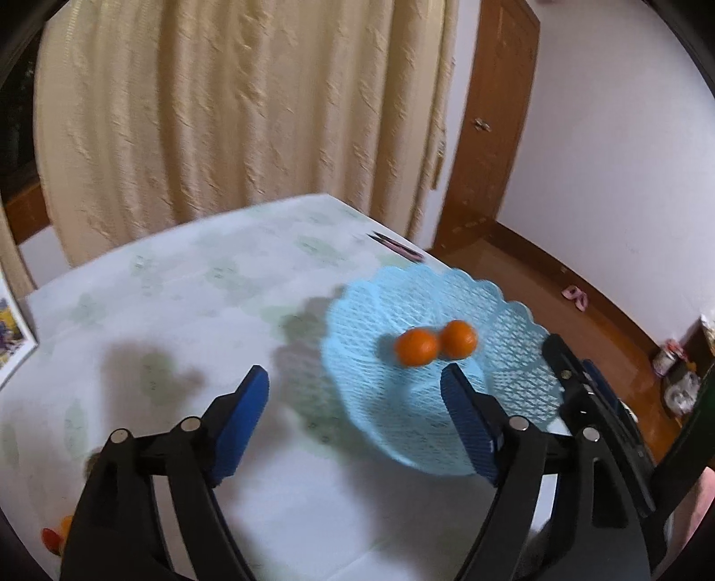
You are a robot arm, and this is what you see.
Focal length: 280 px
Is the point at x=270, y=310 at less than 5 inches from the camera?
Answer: no
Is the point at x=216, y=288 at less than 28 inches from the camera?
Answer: yes
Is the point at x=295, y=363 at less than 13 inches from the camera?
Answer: yes
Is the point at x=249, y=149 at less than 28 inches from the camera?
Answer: yes
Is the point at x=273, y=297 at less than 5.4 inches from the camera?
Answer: no
